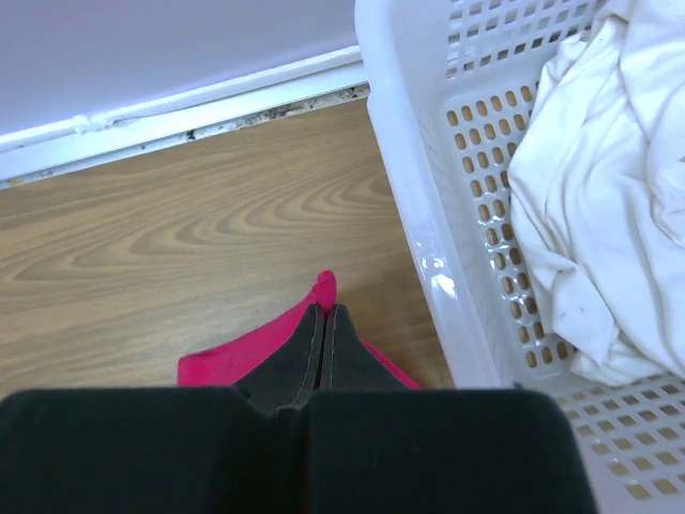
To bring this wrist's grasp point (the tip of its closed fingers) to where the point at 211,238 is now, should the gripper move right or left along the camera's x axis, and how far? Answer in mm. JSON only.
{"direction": "left", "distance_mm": 86}

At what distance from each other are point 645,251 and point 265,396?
0.23 m

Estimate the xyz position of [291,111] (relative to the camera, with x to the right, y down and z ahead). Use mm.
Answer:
(-37, -102, 289)

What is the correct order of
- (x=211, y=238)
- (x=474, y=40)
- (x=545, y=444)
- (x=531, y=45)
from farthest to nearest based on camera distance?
(x=211, y=238)
(x=531, y=45)
(x=474, y=40)
(x=545, y=444)

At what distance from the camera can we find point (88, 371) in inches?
11.57

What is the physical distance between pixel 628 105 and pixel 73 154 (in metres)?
0.36

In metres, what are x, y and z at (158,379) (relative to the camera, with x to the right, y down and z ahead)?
(-0.129, 0.083, 0.288)

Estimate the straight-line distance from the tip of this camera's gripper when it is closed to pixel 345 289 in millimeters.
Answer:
128

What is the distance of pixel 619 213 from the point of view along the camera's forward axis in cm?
23.1

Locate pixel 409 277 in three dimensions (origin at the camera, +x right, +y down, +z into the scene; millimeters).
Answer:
(41, 12, 272)

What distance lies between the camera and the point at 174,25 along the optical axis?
8.55 inches

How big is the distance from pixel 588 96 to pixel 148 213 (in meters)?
0.29

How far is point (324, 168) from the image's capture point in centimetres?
28.0

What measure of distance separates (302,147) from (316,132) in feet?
0.04

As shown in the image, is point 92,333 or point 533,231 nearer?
point 533,231

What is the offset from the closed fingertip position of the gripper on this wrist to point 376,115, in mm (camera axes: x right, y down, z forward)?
(19, -79, 23)

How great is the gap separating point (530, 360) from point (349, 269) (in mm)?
126

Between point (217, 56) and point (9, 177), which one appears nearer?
point (217, 56)

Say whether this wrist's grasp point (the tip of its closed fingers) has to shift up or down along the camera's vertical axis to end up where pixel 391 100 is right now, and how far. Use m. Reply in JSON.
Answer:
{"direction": "up", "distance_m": 0.085}

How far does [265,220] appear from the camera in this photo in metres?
0.28

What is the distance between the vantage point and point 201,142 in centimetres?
28.9

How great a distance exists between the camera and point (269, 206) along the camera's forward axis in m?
0.28

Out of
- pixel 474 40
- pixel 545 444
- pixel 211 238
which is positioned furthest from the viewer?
pixel 211 238

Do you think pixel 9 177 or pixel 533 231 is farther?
pixel 9 177

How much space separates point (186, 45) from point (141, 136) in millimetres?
86

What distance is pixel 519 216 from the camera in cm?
24.8

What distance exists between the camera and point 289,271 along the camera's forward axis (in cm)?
28.1
